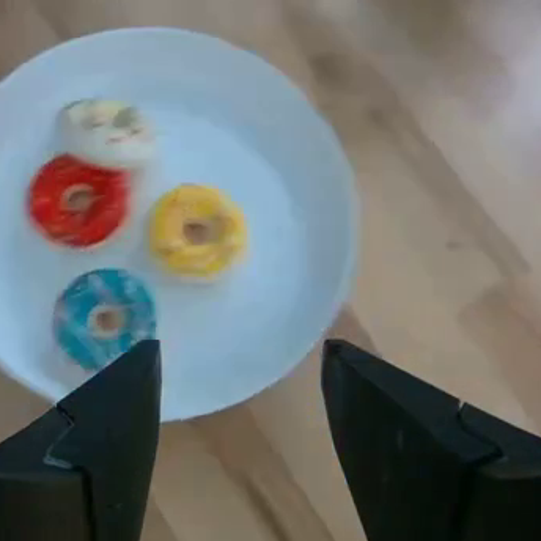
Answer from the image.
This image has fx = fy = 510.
how far left-right is the white plate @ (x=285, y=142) relative to the hand
Report lengths in cm.
Right 3 centimeters
Project the fingertip-to-white plate vector onto the approach axis: how long is it (cm)?
18 centimeters
